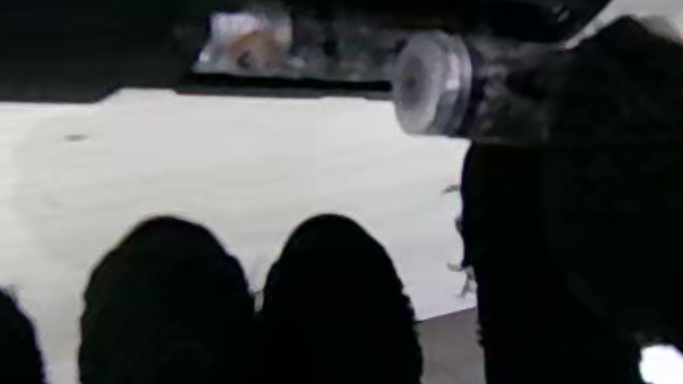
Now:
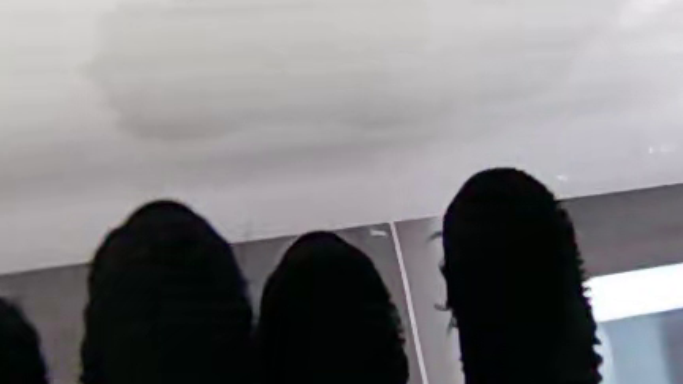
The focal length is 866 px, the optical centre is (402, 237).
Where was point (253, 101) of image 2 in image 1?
hidden
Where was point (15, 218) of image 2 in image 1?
out of view
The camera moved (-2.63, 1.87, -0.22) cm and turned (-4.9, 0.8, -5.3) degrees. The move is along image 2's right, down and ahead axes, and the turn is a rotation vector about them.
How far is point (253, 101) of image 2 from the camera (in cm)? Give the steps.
Same point in image 1: hidden, so can't triangulate
Depth by eye ≈ 22.6 cm
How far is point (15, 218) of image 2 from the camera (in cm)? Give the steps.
Same point in image 1: out of view, so can't triangulate
Depth by eye ≈ 29.5 cm
